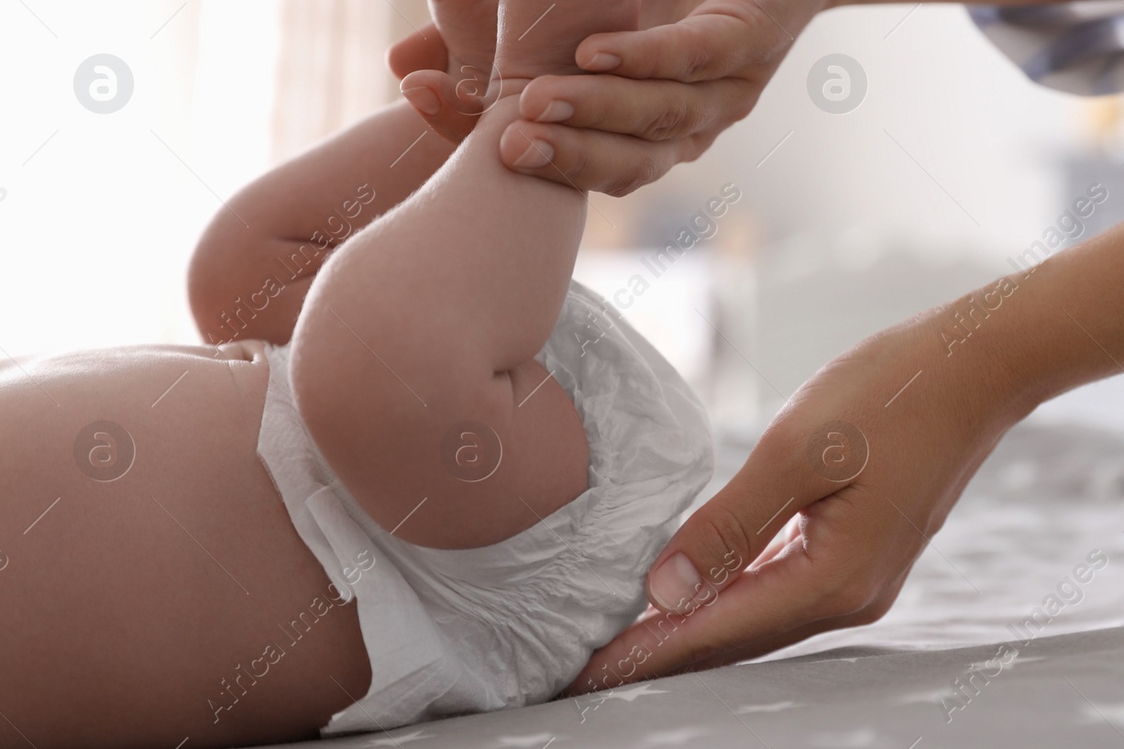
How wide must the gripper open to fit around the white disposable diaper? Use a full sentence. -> The white disposable diaper is approximately 14.2 cm in width.
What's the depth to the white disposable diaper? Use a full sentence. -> The camera sees the white disposable diaper at a depth of 42.6 cm.
